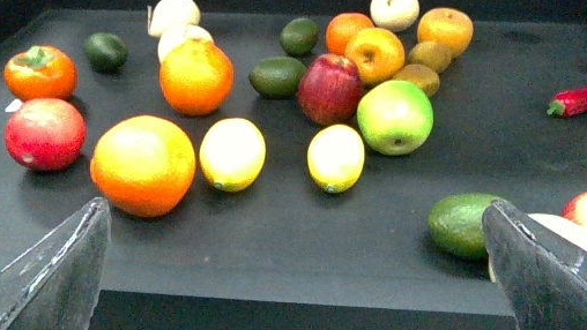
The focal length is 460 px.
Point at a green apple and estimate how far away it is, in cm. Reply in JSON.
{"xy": [394, 117], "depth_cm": 51.9}
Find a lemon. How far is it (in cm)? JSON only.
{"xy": [232, 154], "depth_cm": 47.1}
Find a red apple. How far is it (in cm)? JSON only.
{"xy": [329, 88], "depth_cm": 57.5}
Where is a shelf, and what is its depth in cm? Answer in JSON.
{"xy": [268, 247], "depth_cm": 42.5}
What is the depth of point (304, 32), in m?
0.787
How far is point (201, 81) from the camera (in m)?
0.591
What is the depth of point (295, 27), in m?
0.799
